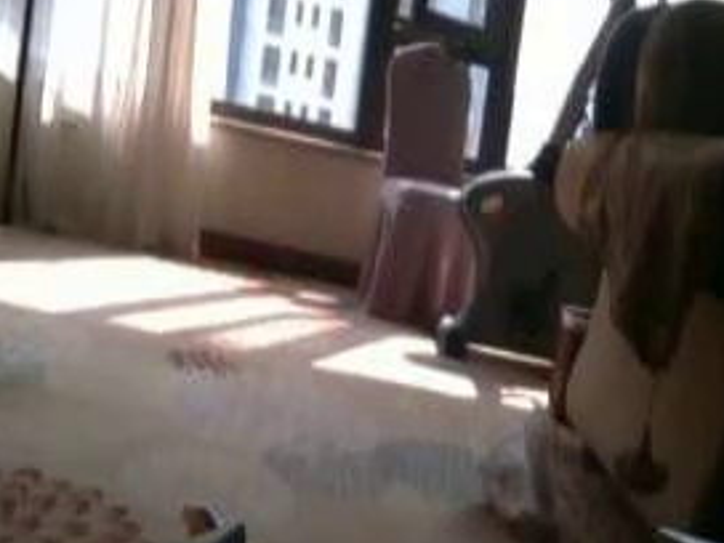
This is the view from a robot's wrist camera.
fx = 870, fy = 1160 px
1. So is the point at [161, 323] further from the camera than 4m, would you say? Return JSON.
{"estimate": false}
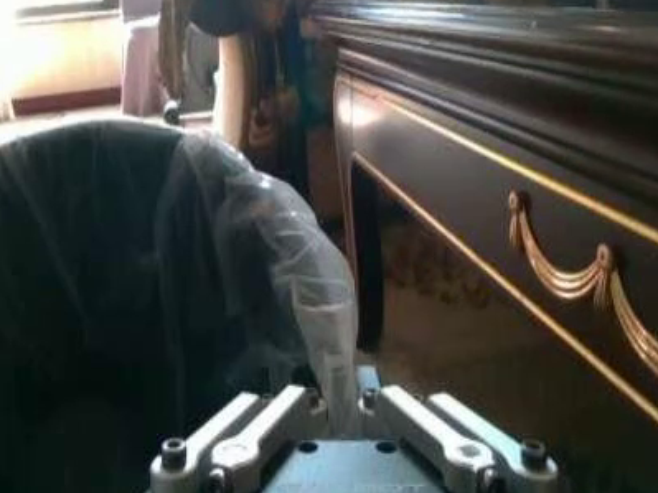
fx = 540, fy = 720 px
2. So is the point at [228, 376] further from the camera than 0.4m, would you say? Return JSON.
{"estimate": false}
